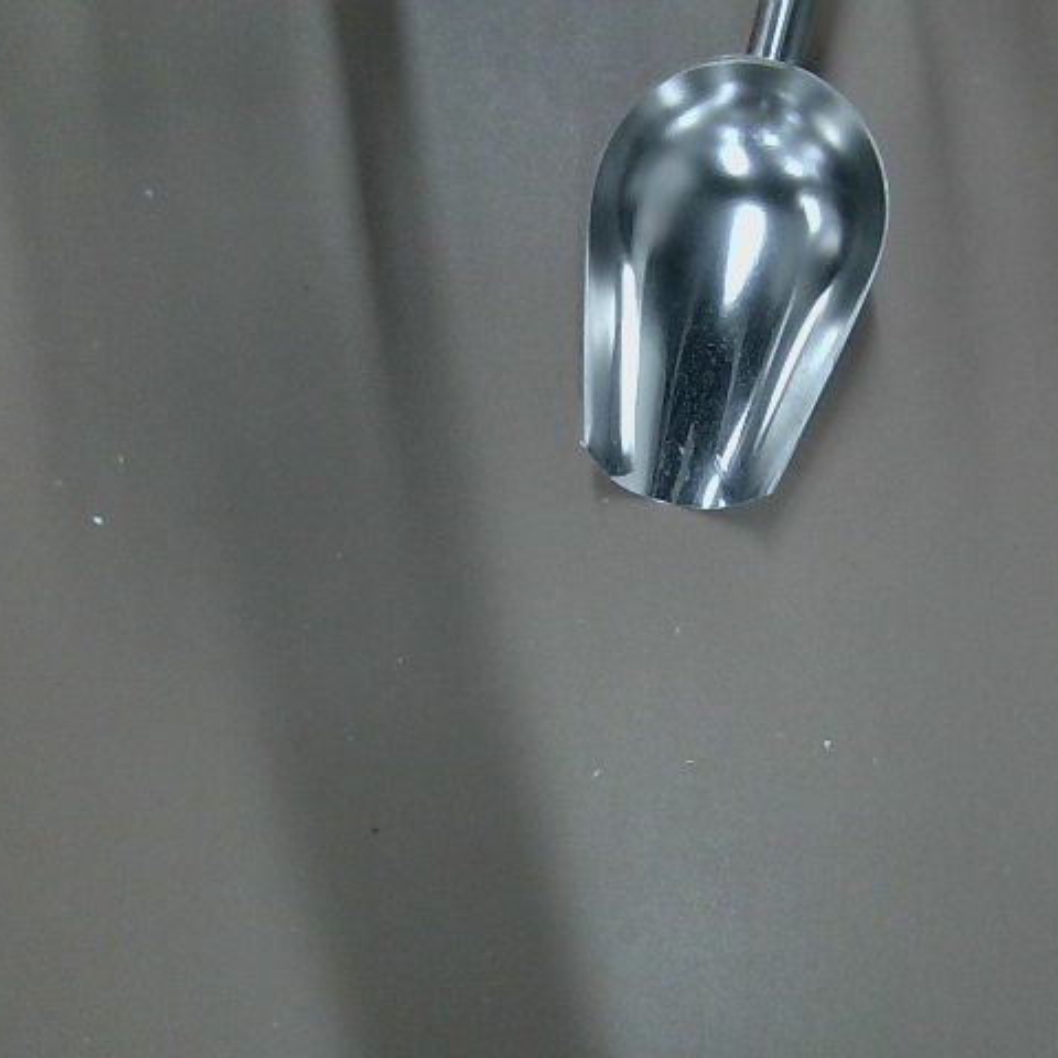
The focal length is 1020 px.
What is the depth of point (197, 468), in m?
0.366
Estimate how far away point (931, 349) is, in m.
0.367
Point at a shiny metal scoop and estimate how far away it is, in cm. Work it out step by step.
Pixel: (737, 230)
Edge pixels: (718, 507), (748, 56)
Span in the image = sqrt((748 - 718)^2 + (507 - 56)^2) = 452 px
Actual span: about 14.8 cm
Distance from the camera = focal length * actual span / span in the image = 1020 * 14.8 / 452 = 33.4 cm
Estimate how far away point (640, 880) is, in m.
0.372
